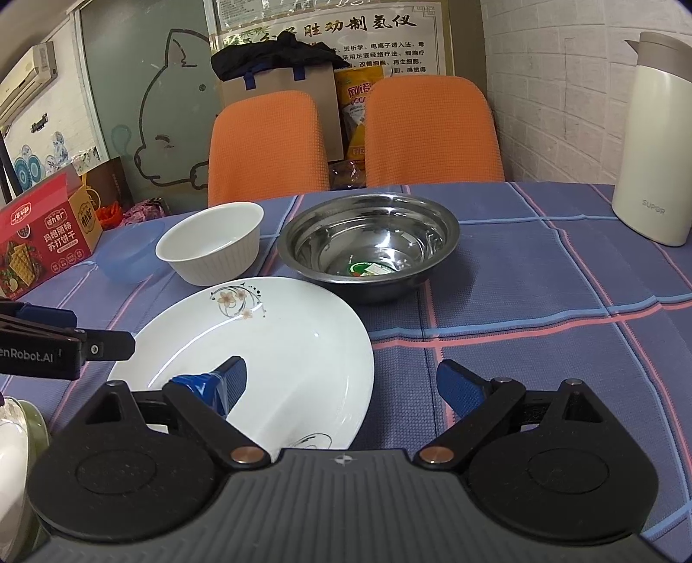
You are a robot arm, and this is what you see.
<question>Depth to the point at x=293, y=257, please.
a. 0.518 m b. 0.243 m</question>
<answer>b</answer>
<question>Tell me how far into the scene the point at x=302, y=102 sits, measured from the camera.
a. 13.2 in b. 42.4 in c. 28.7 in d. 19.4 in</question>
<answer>c</answer>
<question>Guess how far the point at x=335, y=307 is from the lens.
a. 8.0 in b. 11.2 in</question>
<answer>a</answer>
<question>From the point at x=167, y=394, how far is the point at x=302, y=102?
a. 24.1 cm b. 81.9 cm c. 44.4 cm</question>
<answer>b</answer>
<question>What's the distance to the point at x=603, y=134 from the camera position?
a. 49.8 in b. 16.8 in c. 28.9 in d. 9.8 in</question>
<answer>b</answer>
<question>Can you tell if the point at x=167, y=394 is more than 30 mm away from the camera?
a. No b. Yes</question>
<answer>b</answer>
